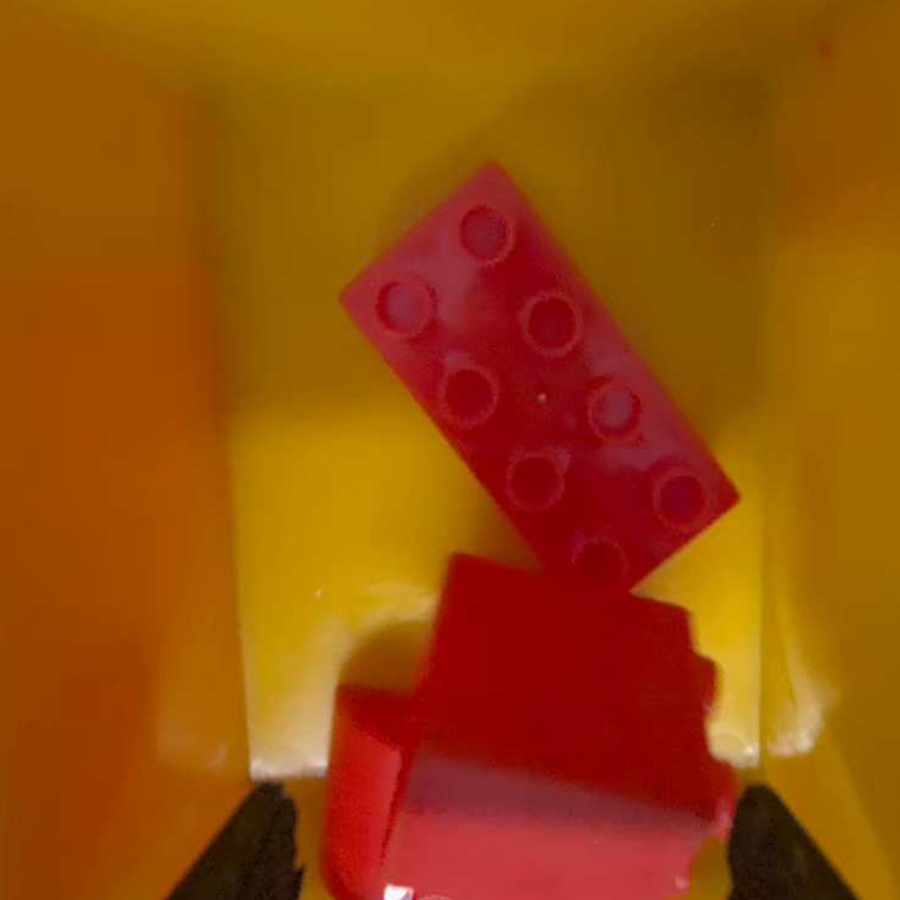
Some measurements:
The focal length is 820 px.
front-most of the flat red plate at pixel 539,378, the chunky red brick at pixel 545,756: chunky red brick
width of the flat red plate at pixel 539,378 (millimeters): 31
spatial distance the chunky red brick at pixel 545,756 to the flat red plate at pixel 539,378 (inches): 2.0
